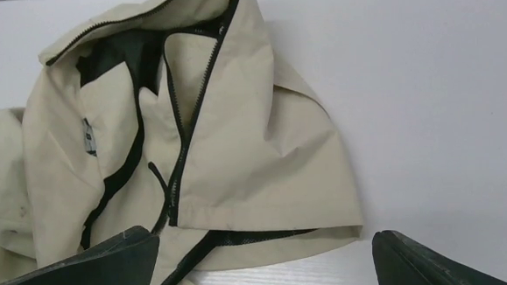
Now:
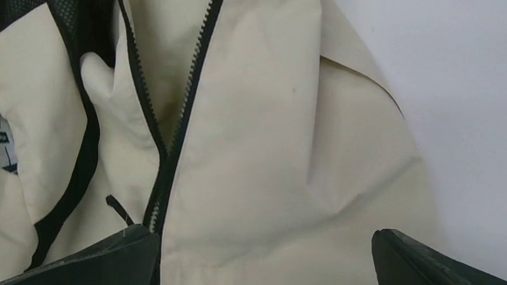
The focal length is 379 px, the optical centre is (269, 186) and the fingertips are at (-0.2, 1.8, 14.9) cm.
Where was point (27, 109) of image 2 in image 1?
[106, 116]
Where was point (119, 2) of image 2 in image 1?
[164, 58]
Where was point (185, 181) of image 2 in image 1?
[196, 147]
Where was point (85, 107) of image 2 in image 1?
[138, 117]
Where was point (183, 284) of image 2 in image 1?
[192, 217]
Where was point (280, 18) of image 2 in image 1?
[250, 62]
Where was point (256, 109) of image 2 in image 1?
[236, 105]
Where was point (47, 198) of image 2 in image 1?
[113, 164]
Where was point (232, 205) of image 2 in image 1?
[223, 158]
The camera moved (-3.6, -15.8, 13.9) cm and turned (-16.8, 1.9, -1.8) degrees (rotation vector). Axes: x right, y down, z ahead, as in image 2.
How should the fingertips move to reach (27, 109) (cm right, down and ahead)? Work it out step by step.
Match in image 1: (106, 116)
Lens distortion: small
Without the rotation = (106, 116) rotated by (16.8, -1.9, 1.8) degrees = (76, -18)
Parallax in y = -18 - 109 = -127 px
Pixels from centre = -18 - 186 = -204 px
Depth = (focal length · move down - pixels from centre · move ahead) / parallax = (379 · (-15.8) - (-204) · 13.9) / (-127) = (-5988.2 - (-2835.6)) / (-127) = -3152.6 / (-127) = 24.8 cm
Right of the camera ≈ -16.0 cm
Down from the camera ≈ -5.1 cm
From the fingertips = (right, down, depth) - fingertips = (-16.0, -5.1, 24.8) - (-0.2, 1.8, 14.9) = (-15.8, -6.9, 9.9) cm
If I closed now, would that point be between the fingertips? no
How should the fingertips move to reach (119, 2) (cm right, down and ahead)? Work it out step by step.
Match in image 1: (164, 58)
Lens distortion: small
Without the rotation = (164, 58) rotated by (16.8, -1.9, 1.8) degrees = (138, -91)
Parallax in y = -91 - 2 = -93 px
Pixels from centre = -91 - 186 = -277 px
Depth = (focal length · move down - pixels from centre · move ahead) / parallax = (379 · (-15.8) - (-277) · 13.9) / (-93) = (-5988.2 - (-3850.3)) / (-93) = -2137.9 / (-93) = 23.0 cm
Right of the camera ≈ -9.2 cm
Down from the camera ≈ -11.3 cm
From the fingertips = (right, down, depth) - fingertips = (-9.2, -11.3, 23.0) - (-0.2, 1.8, 14.9) = (-9.0, -13.1, 8.1) cm
If I closed now, would that point be between the fingertips? no
